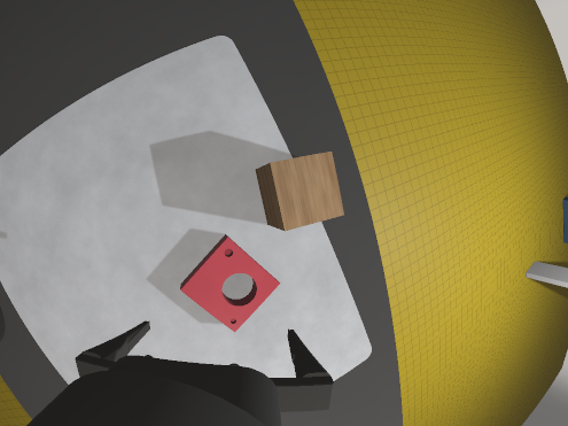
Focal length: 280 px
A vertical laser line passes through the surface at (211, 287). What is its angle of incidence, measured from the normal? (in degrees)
Roughly 0 deg
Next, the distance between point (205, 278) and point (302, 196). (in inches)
Roughly 4.6 inches
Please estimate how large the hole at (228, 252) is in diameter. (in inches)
Roughly 0.3 inches
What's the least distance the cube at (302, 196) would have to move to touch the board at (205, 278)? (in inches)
Roughly 1.4 inches
